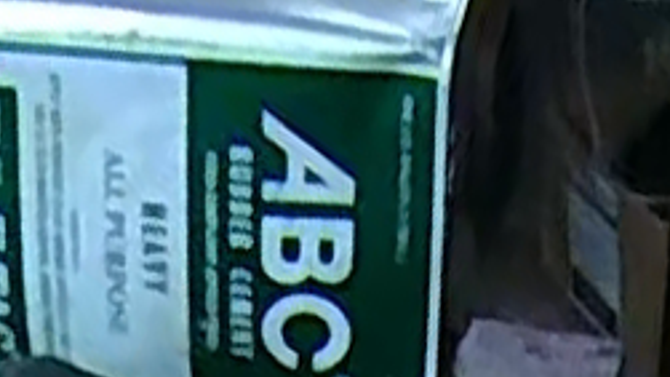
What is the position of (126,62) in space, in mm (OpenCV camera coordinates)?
(-65, -40, 541)

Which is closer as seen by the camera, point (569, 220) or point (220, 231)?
point (220, 231)

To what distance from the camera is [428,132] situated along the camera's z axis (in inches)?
21.00

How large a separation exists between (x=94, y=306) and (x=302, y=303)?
0.230ft

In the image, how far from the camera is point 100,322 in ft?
1.896

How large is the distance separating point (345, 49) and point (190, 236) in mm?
82

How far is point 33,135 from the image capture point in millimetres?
555

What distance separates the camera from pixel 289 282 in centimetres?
56.1

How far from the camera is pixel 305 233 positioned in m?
0.553

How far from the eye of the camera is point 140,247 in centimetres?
56.5

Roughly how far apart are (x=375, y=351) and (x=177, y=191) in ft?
0.277

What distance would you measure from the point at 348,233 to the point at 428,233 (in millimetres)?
26

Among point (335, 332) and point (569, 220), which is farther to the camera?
point (569, 220)

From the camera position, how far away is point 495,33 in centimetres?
225.9

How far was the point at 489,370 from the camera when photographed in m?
0.641

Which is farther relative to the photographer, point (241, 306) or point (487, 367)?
point (487, 367)

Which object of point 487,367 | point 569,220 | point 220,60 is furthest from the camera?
point 569,220

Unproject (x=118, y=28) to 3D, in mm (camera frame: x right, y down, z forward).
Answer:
(-69, -51, 548)

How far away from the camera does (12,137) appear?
21.93 inches

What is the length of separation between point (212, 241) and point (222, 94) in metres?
0.052

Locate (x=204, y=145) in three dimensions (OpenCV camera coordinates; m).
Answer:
(-0.042, -0.014, 0.549)

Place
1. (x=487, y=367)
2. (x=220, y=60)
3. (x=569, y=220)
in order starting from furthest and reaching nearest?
(x=569, y=220) > (x=487, y=367) > (x=220, y=60)

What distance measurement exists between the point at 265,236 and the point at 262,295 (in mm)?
22
